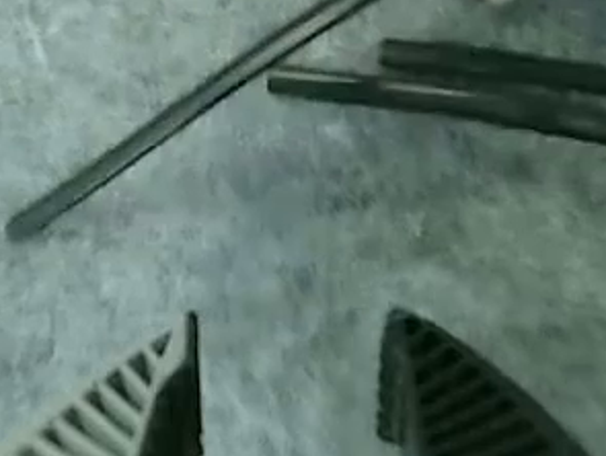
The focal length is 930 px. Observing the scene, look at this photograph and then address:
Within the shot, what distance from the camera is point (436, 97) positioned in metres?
0.156

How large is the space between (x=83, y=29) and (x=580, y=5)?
0.090 meters

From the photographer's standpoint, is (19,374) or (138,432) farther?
(19,374)

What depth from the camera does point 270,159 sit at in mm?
164

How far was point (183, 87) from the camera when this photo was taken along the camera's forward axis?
0.536ft

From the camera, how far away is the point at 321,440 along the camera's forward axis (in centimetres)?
16.3

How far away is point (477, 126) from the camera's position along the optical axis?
0.166 metres

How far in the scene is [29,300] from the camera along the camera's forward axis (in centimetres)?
16.1

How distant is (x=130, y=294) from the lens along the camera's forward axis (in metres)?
0.162

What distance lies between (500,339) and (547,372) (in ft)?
0.033

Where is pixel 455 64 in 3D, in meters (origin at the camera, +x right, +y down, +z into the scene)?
(0.027, -0.029, 0.162)

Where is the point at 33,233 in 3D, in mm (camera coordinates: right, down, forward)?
(-47, 1, 162)

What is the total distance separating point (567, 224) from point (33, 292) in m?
0.095

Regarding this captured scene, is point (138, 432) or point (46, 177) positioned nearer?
point (138, 432)

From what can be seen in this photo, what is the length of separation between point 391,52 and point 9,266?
3.02 inches

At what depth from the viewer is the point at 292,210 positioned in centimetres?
16.4
